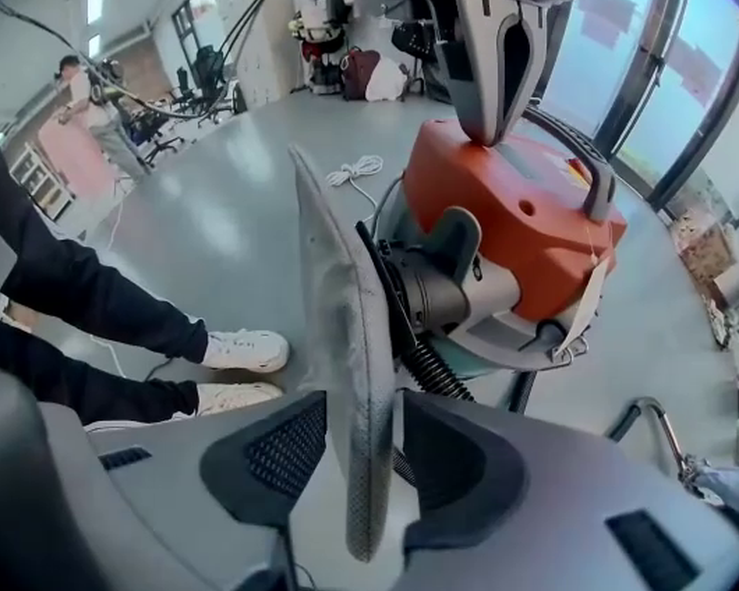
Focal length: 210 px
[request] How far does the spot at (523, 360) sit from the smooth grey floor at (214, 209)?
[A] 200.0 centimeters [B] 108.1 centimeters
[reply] B
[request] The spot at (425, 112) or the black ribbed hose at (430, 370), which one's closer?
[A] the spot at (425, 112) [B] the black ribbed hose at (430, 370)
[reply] B
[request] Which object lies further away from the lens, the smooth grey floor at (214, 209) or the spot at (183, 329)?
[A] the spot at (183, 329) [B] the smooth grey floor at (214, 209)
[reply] B
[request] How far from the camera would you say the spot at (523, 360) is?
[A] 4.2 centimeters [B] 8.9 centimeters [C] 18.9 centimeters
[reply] C
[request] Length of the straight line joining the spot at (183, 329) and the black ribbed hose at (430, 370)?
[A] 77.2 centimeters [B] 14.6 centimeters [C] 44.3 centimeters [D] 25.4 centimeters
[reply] C
